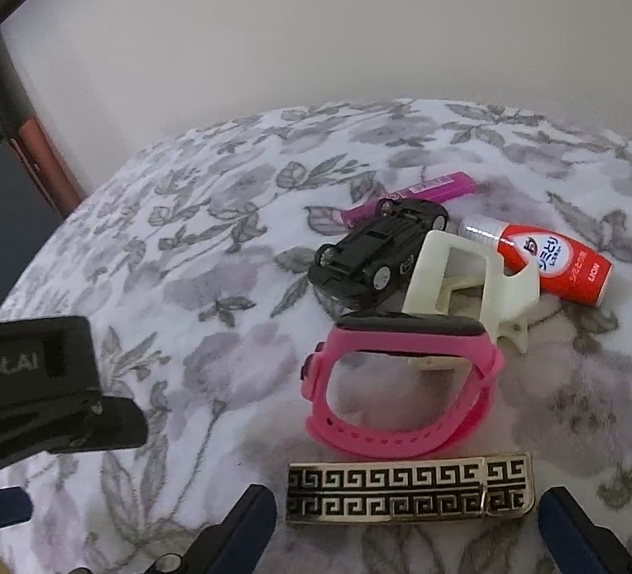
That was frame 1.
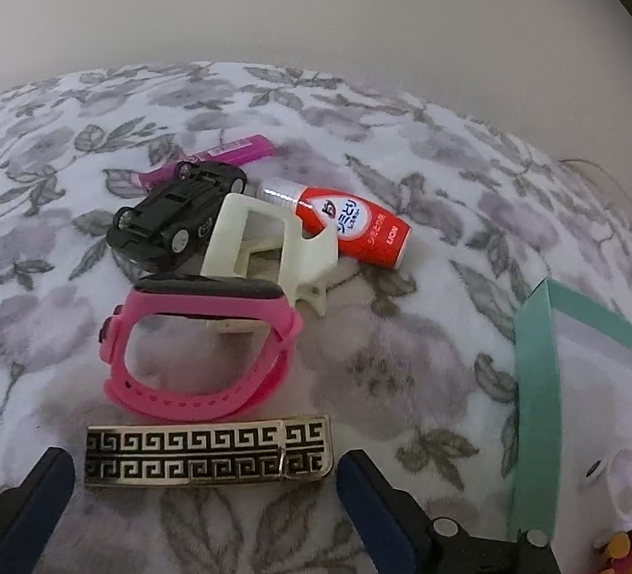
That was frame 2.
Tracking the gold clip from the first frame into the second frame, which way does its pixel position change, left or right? left
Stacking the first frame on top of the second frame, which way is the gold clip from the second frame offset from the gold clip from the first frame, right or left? left
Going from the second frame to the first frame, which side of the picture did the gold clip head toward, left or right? right
